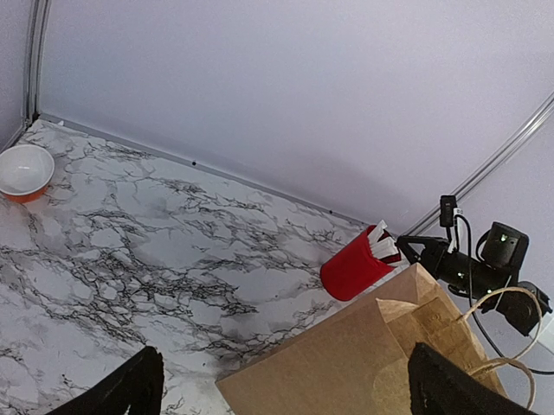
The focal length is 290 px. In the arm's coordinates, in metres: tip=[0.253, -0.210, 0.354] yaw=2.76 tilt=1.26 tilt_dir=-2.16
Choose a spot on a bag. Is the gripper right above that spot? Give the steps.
Bag: at (344, 367)
Where the gripper would land: (151, 408)
Offset right in the picture ≈ 0.118 m
Offset up in the picture ≈ 0.032 m
Picture right, in the arm's axes = (cos(yaw), sin(yaw)) = (cos(2.76), sin(2.76)) = (-0.928, 0.372)
Picture up, in the arm's axes = (-sin(yaw), cos(yaw)) = (-0.372, -0.928)
Move = offset right * picture right + offset up * picture up = 0.118 * (-0.928, 0.372) + 0.032 * (-0.372, -0.928) = (-0.121, 0.014) m
New position = tip + move = (0.253, -0.210) + (-0.121, 0.014) = (0.132, -0.196) m
Distance to move = sqrt((-0.121)^2 + 0.014^2) = 0.122 m
Lined up (within 0.02 m)? 0.122 >= 0.02, so no
